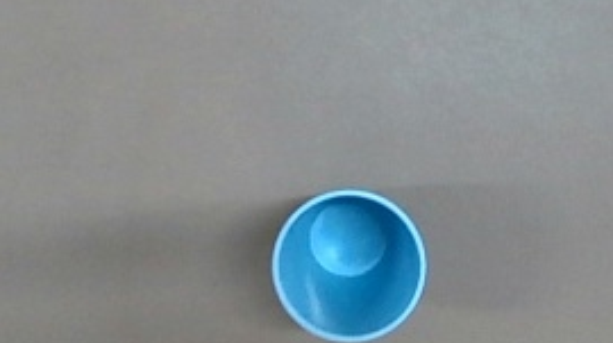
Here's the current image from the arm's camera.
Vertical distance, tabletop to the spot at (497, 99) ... 0.00 m
